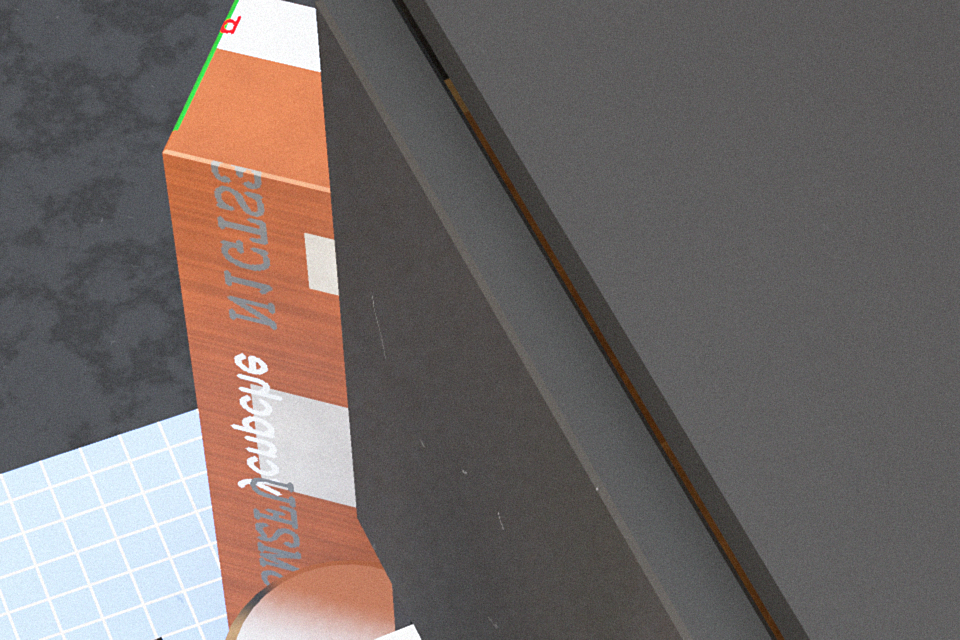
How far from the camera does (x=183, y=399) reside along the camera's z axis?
2247 mm

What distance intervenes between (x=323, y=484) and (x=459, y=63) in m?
0.451

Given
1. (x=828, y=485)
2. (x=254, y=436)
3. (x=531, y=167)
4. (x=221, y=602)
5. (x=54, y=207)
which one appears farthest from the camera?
(x=54, y=207)

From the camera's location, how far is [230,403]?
3.236 ft

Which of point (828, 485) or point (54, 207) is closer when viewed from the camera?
point (828, 485)

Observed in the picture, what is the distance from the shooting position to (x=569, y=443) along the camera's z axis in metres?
0.534

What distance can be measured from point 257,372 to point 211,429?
37mm

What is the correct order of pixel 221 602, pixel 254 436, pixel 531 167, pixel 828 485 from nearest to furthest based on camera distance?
pixel 828 485 < pixel 531 167 < pixel 254 436 < pixel 221 602

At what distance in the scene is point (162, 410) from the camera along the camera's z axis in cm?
224.2

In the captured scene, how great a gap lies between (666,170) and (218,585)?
573 millimetres

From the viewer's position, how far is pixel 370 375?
64.8cm

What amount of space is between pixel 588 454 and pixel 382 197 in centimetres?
7.8

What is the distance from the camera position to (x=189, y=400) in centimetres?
224.6

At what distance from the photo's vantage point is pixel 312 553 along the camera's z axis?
3.395ft

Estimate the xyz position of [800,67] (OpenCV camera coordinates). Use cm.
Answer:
(4.9, -3.9, 56.0)

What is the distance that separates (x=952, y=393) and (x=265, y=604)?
1.483 feet

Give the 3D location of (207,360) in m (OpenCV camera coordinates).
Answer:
(-0.073, 0.011, 0.973)

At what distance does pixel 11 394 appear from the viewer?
225.1 cm

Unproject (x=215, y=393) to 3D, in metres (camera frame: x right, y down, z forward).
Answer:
(-0.072, 0.020, 0.985)

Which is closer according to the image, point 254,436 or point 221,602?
point 254,436

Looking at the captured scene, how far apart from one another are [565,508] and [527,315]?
3.0 centimetres

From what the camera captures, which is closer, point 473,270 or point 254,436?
point 473,270

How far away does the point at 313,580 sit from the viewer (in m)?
0.956
